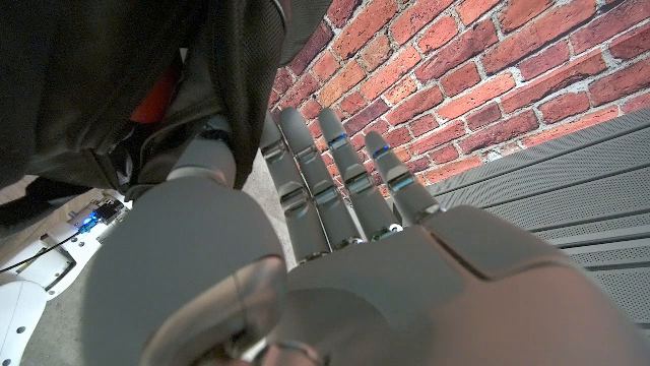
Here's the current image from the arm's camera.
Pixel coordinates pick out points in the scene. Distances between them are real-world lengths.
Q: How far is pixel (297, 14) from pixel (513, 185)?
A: Estimated: 148.7 cm.
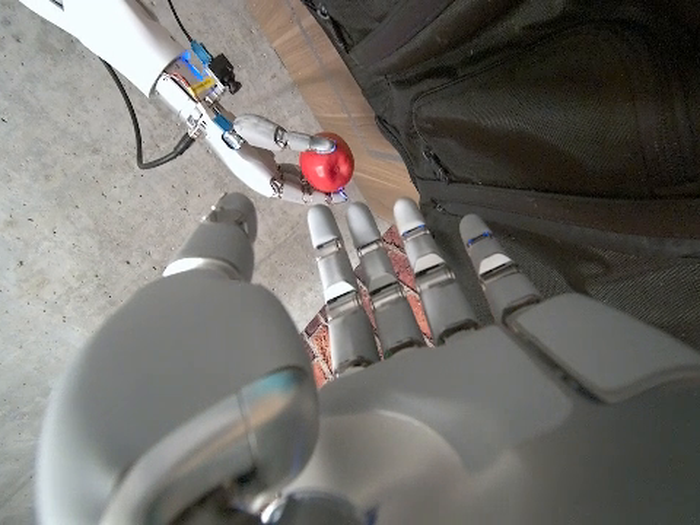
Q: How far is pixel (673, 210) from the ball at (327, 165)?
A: Estimated: 35.9 cm.
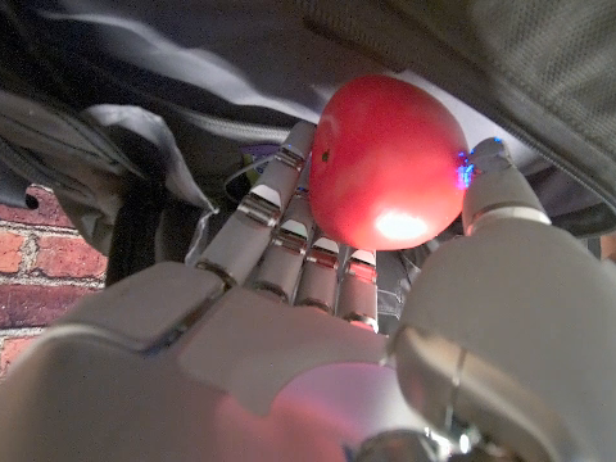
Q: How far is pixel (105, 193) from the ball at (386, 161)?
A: Estimated: 17.5 cm.
